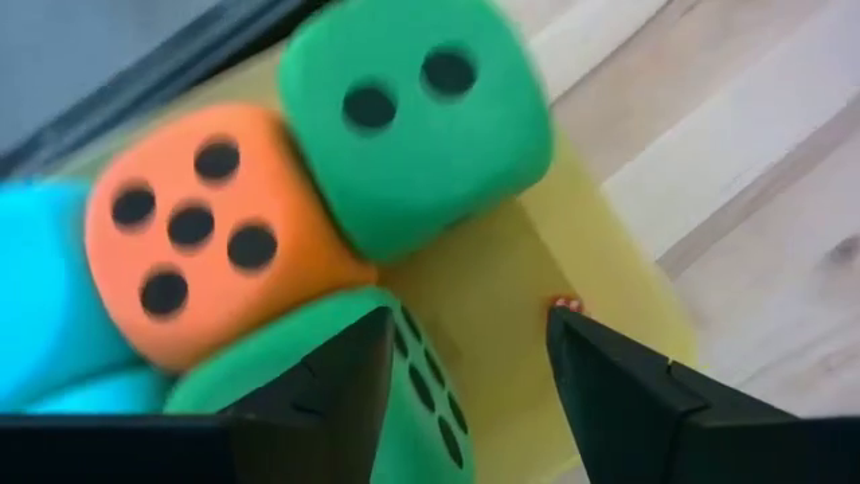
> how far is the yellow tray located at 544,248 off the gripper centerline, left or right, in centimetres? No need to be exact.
For the yellow tray located at 544,248: 4cm to the right.
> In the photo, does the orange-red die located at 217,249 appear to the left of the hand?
yes
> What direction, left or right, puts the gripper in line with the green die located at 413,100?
Easy: left.
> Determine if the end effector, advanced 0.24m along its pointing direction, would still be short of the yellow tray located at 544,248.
no
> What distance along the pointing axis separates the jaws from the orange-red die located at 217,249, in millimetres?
The orange-red die located at 217,249: 32mm.
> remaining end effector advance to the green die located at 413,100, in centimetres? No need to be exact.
Around 4cm forward.
